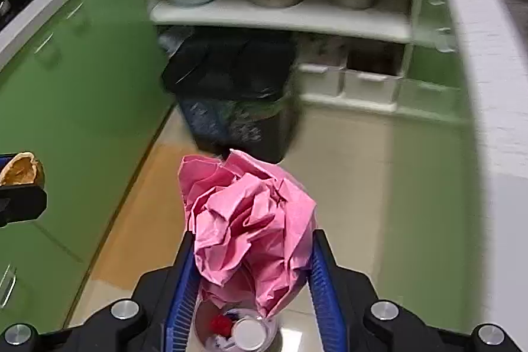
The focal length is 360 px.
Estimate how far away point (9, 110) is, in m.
0.722
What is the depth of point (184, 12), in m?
1.264
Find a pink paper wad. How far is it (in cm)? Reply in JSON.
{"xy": [249, 216], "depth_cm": 10.8}
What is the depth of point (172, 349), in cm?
6.9
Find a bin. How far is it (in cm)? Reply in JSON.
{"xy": [229, 83], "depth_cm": 108.2}
